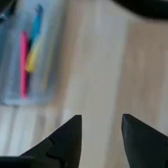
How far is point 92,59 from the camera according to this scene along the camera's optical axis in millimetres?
219

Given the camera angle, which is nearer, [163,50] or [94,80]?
[163,50]

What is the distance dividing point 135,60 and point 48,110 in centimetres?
15.8

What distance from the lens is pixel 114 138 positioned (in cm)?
16.6

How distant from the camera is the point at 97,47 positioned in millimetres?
218

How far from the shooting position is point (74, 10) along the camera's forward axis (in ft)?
0.929

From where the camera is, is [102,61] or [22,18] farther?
[22,18]

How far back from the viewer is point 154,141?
2.70 inches

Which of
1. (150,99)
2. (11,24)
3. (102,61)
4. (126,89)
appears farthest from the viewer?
(11,24)

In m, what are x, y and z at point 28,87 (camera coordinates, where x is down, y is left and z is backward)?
(0.006, 0.094, -0.308)

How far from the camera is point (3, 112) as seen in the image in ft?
1.479

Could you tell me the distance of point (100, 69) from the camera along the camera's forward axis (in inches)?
8.02

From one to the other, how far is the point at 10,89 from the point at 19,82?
0.023m

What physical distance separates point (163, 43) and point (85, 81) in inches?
3.92

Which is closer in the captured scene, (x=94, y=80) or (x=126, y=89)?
(x=126, y=89)

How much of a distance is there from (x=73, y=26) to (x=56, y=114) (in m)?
0.131

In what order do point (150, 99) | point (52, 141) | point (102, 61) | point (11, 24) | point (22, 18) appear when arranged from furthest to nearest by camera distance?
point (11, 24)
point (22, 18)
point (102, 61)
point (150, 99)
point (52, 141)

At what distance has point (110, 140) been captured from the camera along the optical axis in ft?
0.553

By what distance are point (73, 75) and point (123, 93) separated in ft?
0.300

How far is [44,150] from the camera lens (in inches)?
2.49

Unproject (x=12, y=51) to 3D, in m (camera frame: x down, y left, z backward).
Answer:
(-0.068, 0.149, -0.384)

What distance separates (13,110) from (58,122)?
19.9 centimetres

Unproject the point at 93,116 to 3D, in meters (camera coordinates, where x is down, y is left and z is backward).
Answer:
(0.035, -0.010, -0.195)
